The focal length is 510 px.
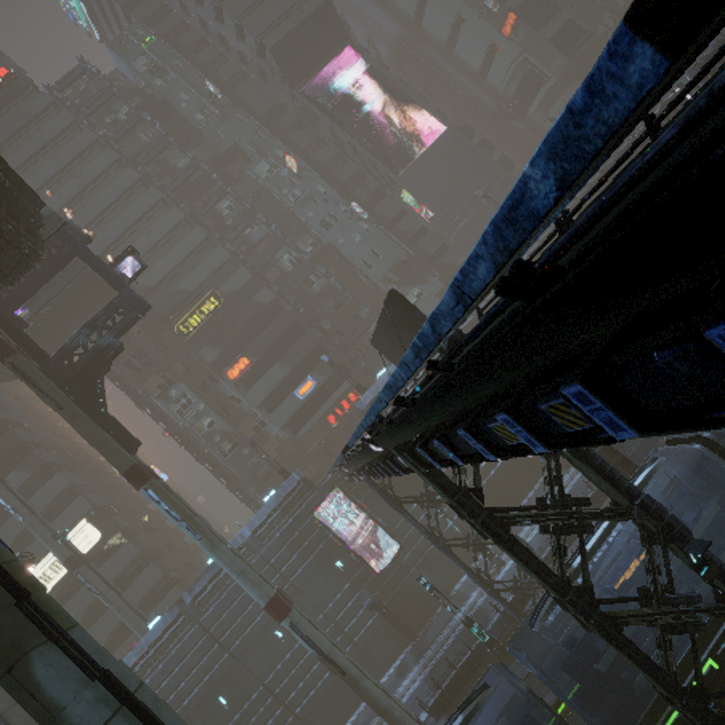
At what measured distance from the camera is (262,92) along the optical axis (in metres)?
60.2

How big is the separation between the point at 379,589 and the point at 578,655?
895 inches

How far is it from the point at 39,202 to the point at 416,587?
32.0 metres

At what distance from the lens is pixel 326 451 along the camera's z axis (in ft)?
163

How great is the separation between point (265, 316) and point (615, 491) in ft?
137

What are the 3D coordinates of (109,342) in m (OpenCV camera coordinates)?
(-12.83, -0.91, 26.02)

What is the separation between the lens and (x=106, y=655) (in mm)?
9761

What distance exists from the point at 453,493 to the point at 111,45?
67.0 m

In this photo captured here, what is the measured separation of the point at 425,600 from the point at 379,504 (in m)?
7.46

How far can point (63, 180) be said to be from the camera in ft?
168

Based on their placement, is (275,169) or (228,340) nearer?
(228,340)

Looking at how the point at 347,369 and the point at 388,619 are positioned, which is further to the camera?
the point at 347,369

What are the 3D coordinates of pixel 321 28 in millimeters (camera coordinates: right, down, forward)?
(-4372, -35088, 56997)

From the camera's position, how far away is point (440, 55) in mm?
77744

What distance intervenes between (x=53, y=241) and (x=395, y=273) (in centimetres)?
3267

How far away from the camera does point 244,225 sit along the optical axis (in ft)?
172

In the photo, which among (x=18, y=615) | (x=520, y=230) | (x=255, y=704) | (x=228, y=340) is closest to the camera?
(x=520, y=230)

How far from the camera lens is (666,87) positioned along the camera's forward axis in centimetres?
613

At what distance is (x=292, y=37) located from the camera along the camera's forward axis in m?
55.5

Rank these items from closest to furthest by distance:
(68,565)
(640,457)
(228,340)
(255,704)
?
(640,457)
(255,704)
(68,565)
(228,340)

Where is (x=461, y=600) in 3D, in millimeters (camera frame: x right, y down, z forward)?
(6496, 15810, 32867)

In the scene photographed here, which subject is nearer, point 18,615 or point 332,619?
point 18,615

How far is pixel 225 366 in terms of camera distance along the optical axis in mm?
48048
